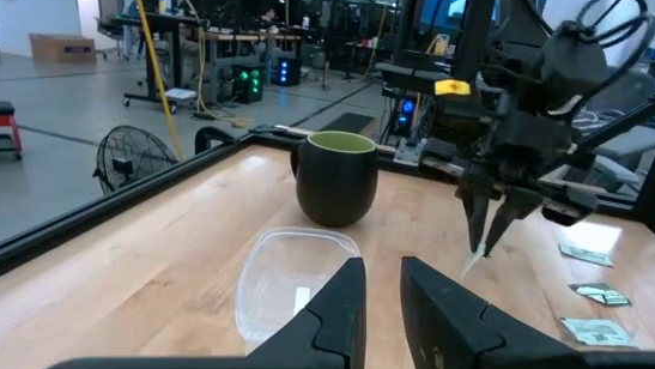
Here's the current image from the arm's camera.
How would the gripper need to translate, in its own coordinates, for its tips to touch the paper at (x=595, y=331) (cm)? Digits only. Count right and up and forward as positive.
+23.0, -18.8, +20.9

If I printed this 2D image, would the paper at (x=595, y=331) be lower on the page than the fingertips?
yes

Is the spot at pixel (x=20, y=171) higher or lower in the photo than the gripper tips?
higher

